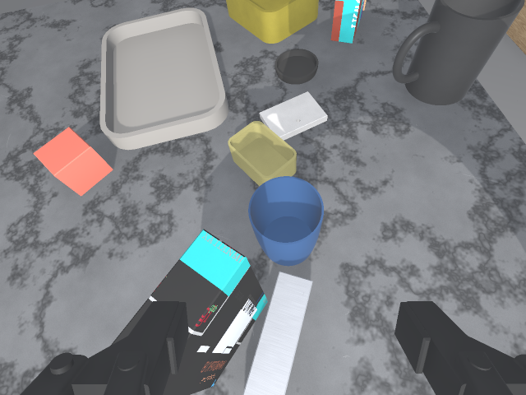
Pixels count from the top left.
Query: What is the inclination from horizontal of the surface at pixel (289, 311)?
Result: 0 degrees
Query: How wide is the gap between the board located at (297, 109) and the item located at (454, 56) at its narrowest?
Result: 8.3cm
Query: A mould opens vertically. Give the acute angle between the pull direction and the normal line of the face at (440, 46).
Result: 90 degrees
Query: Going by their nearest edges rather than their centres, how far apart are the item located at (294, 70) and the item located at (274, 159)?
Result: 9.4cm
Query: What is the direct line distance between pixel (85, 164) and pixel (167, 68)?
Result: 19.2cm
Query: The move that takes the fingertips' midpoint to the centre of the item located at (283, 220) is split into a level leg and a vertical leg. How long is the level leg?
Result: 9.3cm
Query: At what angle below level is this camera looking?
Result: 62 degrees
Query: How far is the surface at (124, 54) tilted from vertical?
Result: 90 degrees
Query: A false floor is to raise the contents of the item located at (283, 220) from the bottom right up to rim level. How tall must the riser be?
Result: 7.1cm
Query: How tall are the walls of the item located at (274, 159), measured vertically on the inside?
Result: 2.7cm
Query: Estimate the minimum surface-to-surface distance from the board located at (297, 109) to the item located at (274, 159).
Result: 0.6cm
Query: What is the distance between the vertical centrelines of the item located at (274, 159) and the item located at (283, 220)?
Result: 9.8cm
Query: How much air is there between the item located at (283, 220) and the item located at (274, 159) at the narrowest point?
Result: 3.0cm
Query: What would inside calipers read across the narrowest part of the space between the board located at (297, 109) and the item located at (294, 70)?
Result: 2.3cm
